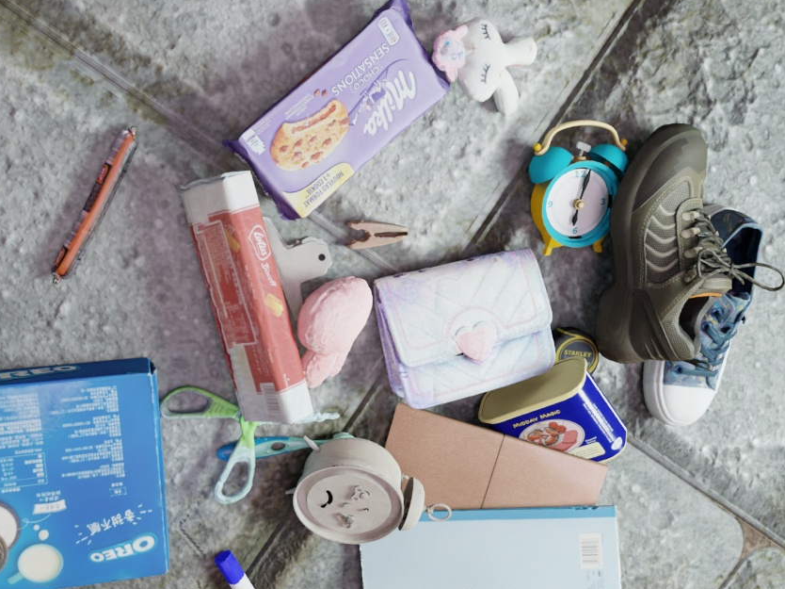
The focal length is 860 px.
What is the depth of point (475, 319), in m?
0.795
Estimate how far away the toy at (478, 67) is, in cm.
78.2
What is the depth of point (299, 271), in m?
0.787
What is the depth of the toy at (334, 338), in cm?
79.2
